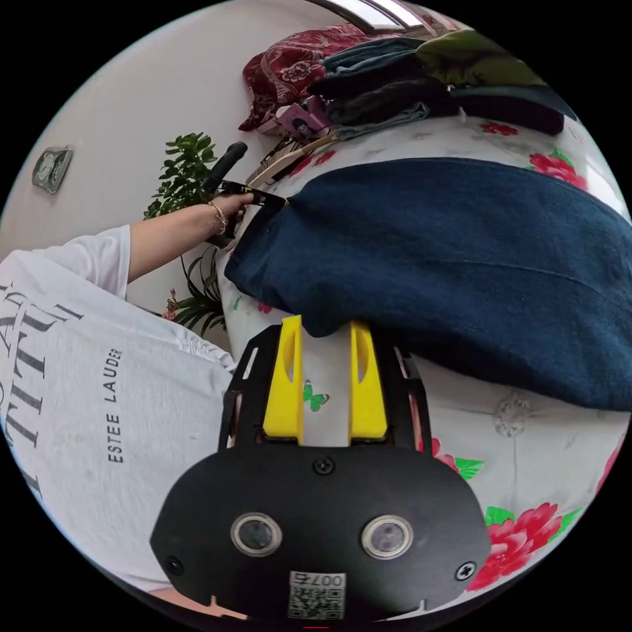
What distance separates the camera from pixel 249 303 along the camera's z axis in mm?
369

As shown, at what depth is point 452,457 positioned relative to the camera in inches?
3.74

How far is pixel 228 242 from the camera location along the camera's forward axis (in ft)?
2.15

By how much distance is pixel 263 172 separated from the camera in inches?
23.22

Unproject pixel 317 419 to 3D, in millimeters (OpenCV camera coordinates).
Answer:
(3, 104, 182)

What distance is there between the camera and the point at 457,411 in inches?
4.21

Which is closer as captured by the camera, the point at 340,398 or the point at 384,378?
the point at 384,378

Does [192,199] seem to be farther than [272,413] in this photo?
Yes

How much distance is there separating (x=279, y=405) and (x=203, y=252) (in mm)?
1125

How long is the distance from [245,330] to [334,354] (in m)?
0.21

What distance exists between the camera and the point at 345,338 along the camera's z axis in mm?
198

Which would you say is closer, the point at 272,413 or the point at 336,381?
the point at 272,413

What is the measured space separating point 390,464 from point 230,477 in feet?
0.15

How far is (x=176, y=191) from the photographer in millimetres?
467

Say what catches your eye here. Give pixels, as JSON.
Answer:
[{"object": "jeans", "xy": [474, 263]}]

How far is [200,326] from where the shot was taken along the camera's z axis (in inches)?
41.21

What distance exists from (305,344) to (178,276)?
102.5 cm

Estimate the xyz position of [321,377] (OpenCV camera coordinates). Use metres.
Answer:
(0.007, 0.062, 0.199)
